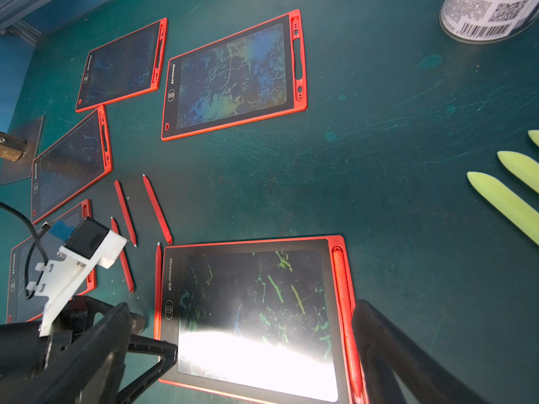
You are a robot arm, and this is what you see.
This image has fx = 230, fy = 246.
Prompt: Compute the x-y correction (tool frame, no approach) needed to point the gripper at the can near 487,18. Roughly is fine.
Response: 22cm to the right, 12cm up

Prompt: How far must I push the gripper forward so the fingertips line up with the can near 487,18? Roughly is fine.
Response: 18cm

